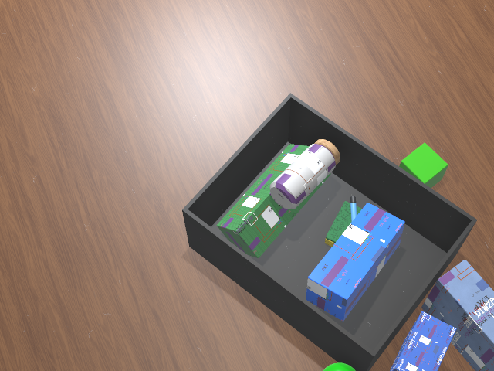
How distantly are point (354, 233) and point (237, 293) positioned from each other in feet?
0.81

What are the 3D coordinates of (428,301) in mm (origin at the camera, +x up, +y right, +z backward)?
(-205, 320, -1458)

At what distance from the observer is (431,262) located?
153.7 centimetres

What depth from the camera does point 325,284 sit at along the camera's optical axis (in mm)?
1370

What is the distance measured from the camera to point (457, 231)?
1456 mm

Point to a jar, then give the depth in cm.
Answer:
(305, 174), 145.2 cm

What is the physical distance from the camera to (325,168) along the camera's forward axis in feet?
4.84

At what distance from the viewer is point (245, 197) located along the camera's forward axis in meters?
1.53

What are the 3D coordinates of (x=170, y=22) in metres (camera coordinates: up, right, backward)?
(0.351, -0.164, -1.786)

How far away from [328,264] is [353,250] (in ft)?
0.18

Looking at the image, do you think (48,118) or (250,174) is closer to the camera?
(250,174)

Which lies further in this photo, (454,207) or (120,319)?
(120,319)

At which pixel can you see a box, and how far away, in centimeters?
(262, 210), 148.6 centimeters

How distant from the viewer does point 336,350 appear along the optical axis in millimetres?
1412

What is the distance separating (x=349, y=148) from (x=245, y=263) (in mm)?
294

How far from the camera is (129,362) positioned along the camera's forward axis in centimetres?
146.5

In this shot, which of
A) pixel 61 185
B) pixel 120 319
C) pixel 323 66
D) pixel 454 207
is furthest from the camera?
pixel 323 66

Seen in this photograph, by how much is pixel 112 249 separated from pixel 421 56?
2.485ft

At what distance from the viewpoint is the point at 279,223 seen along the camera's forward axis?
1512mm
